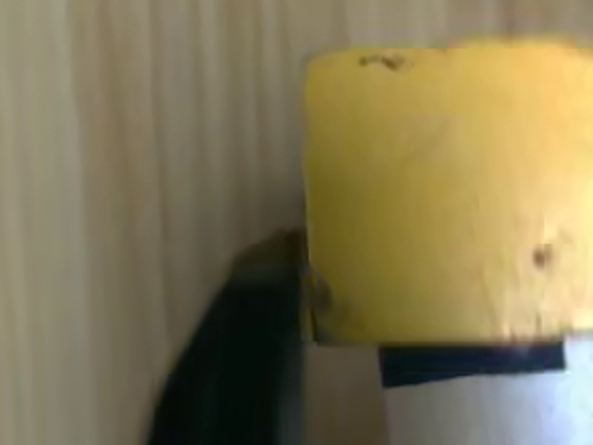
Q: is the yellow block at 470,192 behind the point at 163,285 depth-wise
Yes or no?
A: no
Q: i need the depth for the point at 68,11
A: 23.0 centimeters
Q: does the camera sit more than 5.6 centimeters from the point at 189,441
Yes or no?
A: yes
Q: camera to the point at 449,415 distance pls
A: 21.4 centimeters
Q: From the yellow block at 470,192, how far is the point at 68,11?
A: 16.3 centimeters
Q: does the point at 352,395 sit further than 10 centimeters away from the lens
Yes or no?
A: yes
